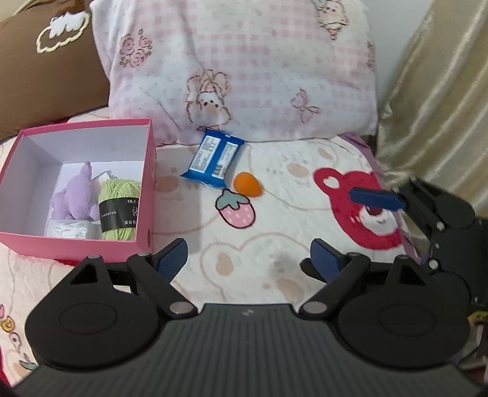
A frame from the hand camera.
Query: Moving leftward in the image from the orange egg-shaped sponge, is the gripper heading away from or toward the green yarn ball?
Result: Toward.
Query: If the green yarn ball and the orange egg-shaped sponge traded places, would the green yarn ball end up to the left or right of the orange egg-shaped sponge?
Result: Right.
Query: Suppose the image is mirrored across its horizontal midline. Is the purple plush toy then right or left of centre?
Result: Left.
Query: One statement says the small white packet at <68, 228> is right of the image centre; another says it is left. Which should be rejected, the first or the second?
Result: The first.
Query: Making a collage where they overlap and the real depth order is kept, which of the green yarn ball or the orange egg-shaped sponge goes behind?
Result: The orange egg-shaped sponge.
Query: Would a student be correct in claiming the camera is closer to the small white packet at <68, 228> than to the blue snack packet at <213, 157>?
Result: Yes.
